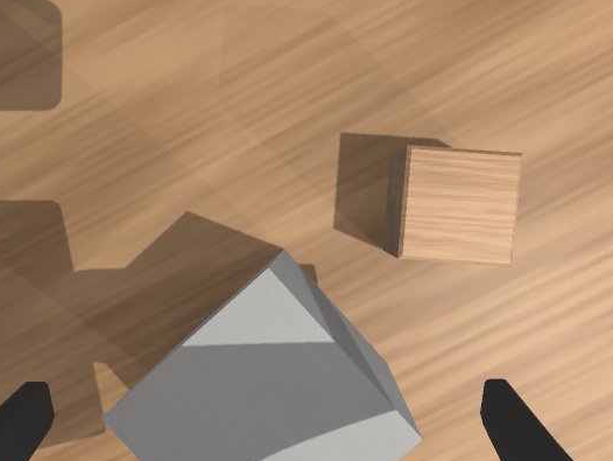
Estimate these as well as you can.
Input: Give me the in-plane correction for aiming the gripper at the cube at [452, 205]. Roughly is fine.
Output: 50 millimetres right; 30 millimetres up.
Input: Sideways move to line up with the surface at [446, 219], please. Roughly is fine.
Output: 49 millimetres right.
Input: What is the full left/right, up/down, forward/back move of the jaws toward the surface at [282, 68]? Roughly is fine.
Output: 1 millimetre right; 68 millimetres up; 91 millimetres forward.
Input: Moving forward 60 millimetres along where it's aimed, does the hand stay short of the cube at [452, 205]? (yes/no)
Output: No.
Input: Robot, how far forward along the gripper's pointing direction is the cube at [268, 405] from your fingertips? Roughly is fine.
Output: 11 millimetres.
